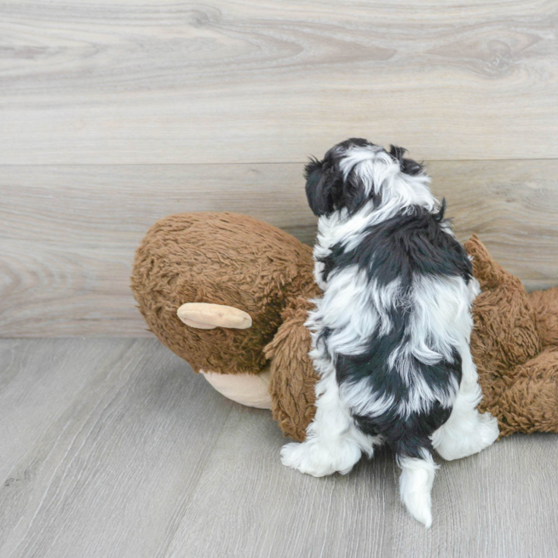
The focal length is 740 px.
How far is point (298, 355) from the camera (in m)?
0.59
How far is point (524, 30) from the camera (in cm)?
65.5
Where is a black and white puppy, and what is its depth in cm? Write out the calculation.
Pixel: (390, 323)
Opposite edges: (366, 142), (414, 517)
Size in the image = √((414 − 366)² + (517 − 142)²) = 378 px
True size ≈ 28.5 cm
Distance = focal length × true size ÷ size in the image = 740 × 28.5 ÷ 378 = 55.8 cm
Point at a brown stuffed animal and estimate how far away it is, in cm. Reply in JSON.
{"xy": [515, 336], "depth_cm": 64.0}
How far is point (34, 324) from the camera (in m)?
0.80
